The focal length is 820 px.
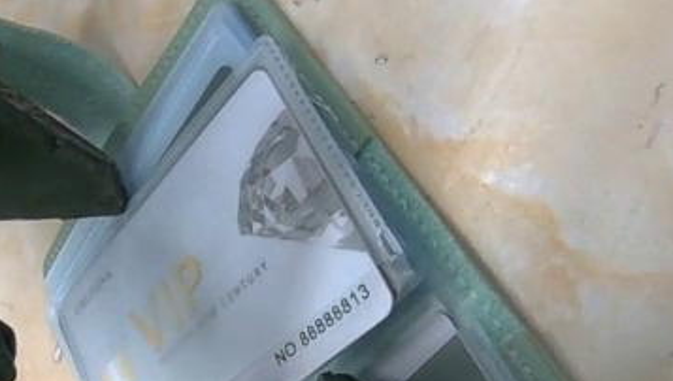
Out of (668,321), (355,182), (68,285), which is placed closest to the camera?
(668,321)

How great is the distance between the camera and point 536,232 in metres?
0.136

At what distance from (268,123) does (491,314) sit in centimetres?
5.3

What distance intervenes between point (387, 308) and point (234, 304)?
0.035 m

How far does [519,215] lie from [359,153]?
0.033 meters

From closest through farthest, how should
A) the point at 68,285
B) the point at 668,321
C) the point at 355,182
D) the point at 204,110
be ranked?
the point at 668,321, the point at 355,182, the point at 204,110, the point at 68,285

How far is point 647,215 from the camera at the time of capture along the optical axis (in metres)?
0.126

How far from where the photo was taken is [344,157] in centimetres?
14.6

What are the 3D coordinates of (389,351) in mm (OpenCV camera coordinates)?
(9, 28, 145)

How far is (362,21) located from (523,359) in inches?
2.69

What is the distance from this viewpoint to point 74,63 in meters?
0.206

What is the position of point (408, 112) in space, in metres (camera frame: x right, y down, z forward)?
(0.012, -0.014, 0.152)

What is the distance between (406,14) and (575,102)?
36 mm

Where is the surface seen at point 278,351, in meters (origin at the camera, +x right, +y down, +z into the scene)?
(-0.011, 0.030, 0.151)

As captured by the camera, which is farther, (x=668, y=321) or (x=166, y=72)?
(x=166, y=72)

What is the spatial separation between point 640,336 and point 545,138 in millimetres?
33

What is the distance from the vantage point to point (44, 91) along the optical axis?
0.664 feet

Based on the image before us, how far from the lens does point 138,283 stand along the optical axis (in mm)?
178

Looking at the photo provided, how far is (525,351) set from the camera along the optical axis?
0.134 meters

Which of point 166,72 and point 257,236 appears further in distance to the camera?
point 166,72

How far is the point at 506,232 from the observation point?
13.9 cm

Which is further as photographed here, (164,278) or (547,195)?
(164,278)

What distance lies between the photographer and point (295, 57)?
170mm
